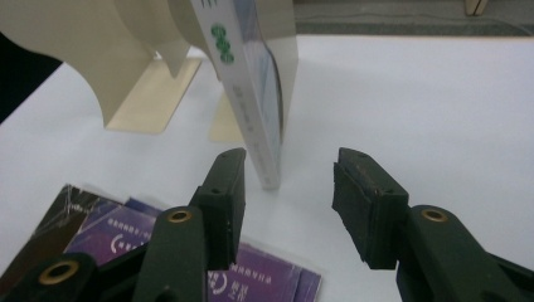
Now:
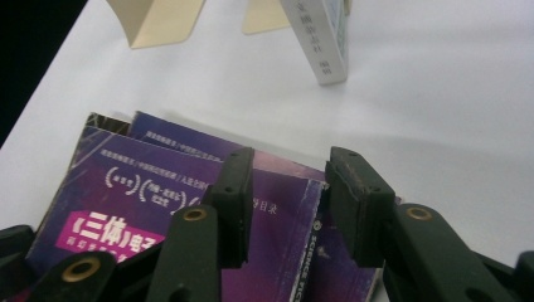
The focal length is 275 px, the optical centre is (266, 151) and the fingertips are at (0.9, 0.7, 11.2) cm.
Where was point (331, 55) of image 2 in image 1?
[272, 175]
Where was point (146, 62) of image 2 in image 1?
[121, 144]
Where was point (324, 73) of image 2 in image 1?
[266, 183]
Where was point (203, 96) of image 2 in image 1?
[175, 184]
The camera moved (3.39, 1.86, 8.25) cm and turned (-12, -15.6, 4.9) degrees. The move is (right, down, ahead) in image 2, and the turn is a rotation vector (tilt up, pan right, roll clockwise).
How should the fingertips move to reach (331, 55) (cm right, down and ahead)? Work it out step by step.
In image 1: (272, 175)
Lens distortion: small
Without the rotation = (272, 175) rotated by (12, 15.6, -4.9) degrees = (349, 113)
Disparity in y = 113 − 55 = 58 px
Pixels from centre = 113 − 151 = -38 px
Depth = (focal length × move down − pixels from centre × move ahead) / disparity = (275 × 1.86 − (-38) × 8.25) / 58 = (511.5 − (-313.5)) / 58 = 825 / 58 = 14.2 cm
Right of the camera = (x − centre x) × depth / focal length = (331 − 266) × 14.2 / 275 = 3.4 cm
Down from the camera = (y − centre y) × depth / focal length = (55 − 151) × 14.2 / 275 = -5.0 cm
Offset = (right, down, depth) − fingertips = (3.4, -5.0, 14.2) − (0.9, 0.7, 11.2) = (2.5, -5.7, 3.0) cm
Between the fingers? no
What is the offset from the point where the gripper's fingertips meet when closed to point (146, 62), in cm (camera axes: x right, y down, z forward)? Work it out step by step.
In image 1: (121, 144)
Lens distortion: small
Without the rotation = (121, 144) rotated by (12, 15.6, -4.9) degrees = (202, 97)
Disparity in x = 202 − 146 = 56 px
Pixels from centre = 202 − 266 = -64 px
Depth = (focal length × move right − pixels from centre × move ahead) / disparity = (275 × 3.39 − (-64) × 8.25) / 56 = (932.25 − (-528)) / 56 = 1460.25 / 56 = 26.1 cm
Right of the camera = (x − centre x) × depth / focal length = (146 − 266) × 26.1 / 275 = -11.4 cm
Down from the camera = (y − centre y) × depth / focal length = (62 − 151) × 26.1 / 275 = -8.4 cm
Offset = (right, down, depth) − fingertips = (-11.4, -8.4, 26.1) − (0.9, 0.7, 11.2) = (-12.3, -9.1, 14.9) cm
Between the fingers? no
